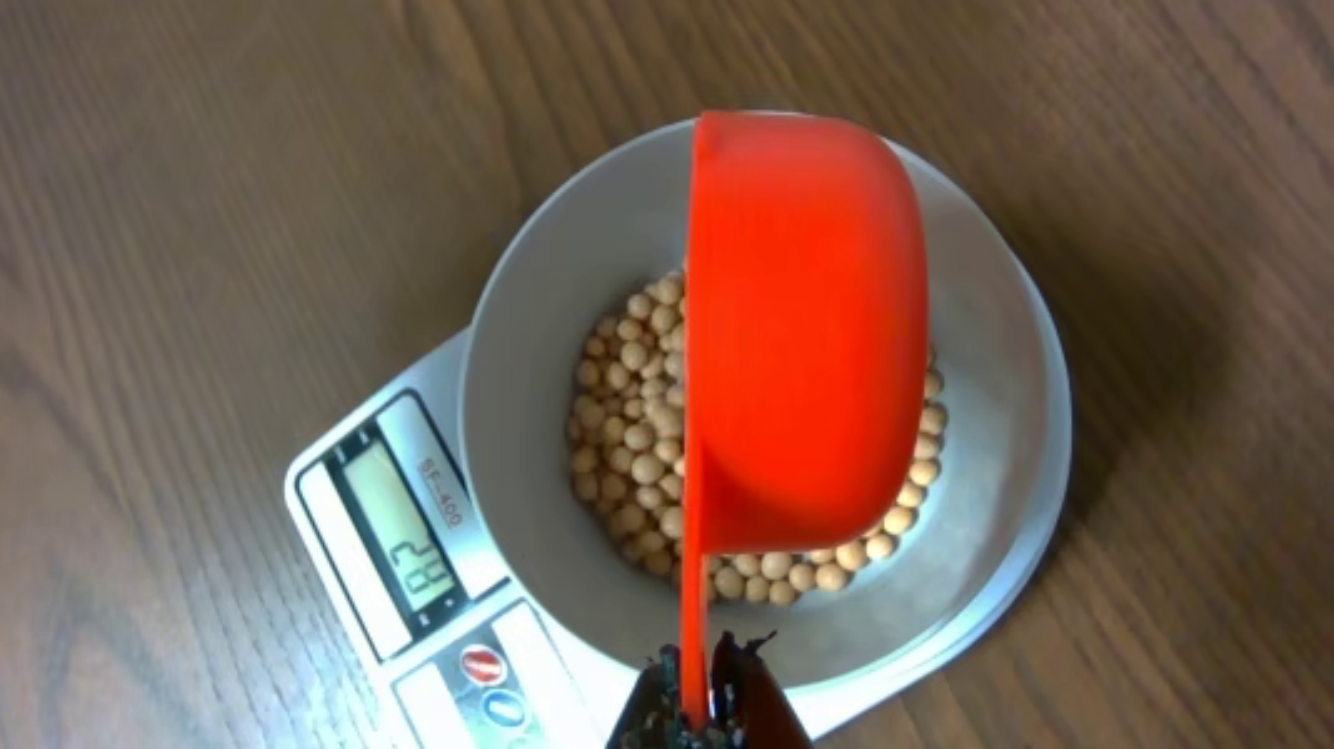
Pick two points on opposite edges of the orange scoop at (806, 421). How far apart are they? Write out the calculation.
True size ~ 2.8 cm
Endpoints: (686, 420), (916, 423)
Apparent size = sqrt((916 - 686)**2 + (423 - 420)**2) = 230 px
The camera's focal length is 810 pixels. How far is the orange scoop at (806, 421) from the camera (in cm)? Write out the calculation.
Distance = focal length * true size / apparent size = 810 * 2.8 / 230 = 9.9 cm
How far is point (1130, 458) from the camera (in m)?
0.223
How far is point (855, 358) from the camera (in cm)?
9.4
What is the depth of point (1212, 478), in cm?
21.8
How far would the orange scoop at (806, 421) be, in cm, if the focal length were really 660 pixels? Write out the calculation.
Distance = focal length * true size / apparent size = 660 * 2.8 / 230 = 8.0 cm
